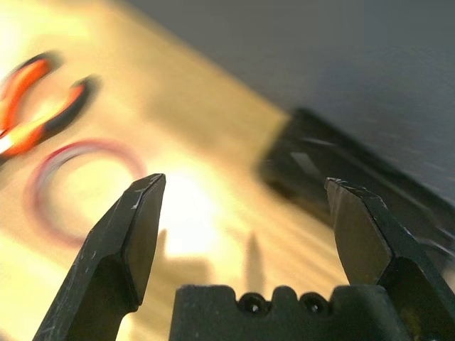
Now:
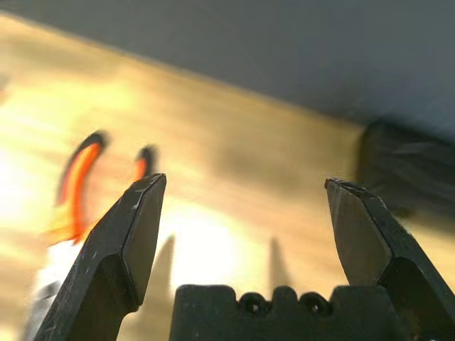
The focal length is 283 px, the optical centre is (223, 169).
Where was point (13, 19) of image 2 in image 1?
out of view
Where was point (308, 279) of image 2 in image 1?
[192, 225]
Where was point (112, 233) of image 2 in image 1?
on the gripper
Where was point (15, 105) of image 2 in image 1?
out of view
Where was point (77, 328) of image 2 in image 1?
on the gripper
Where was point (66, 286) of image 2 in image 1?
on the gripper
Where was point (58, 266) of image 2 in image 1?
out of view
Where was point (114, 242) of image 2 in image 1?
on the gripper
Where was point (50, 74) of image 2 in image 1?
out of view
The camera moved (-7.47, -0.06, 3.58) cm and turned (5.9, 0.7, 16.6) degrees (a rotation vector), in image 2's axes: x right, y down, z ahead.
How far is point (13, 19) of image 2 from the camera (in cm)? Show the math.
In image 1: out of view, so can't triangulate
Depth ≈ 27.6 cm
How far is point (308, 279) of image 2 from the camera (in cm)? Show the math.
In image 1: (192, 225)
Lens distortion: small
Without the rotation = (192, 225) rotated by (-5.9, -0.7, -16.6) degrees = (210, 263)
Parallax in x = 210 - 308 = -98 px
Pixels from centre = 210 - 223 = -13 px
Depth = (focal length × move right - pixels from centre × move ahead) / parallax = (283 × (-7.47) - (-13) × 3.58) / (-98) = (-2114.01 - (-46.54)) / (-98) = -2067.47 / (-98) = 21.1 cm
